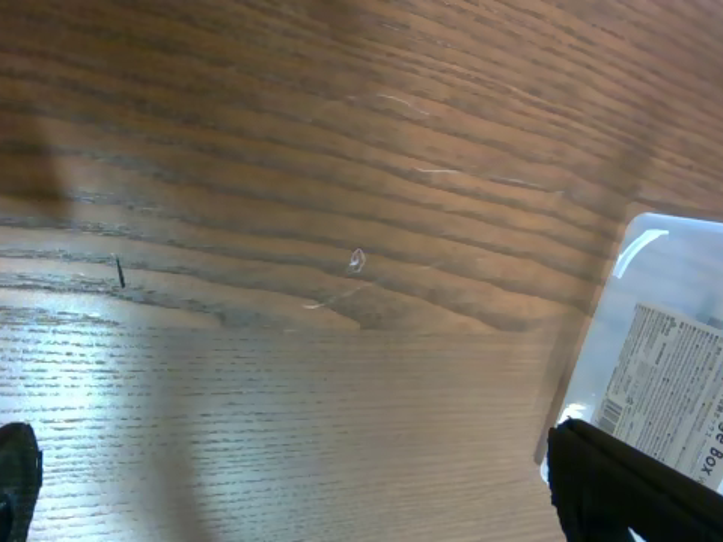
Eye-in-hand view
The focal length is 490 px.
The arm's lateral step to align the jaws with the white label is 0.159 m right.
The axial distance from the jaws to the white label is 0.092 m.
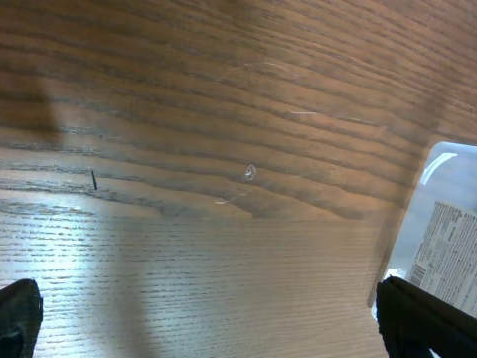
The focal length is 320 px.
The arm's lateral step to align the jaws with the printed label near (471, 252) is 0.164 m right.
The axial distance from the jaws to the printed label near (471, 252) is 0.096 m.
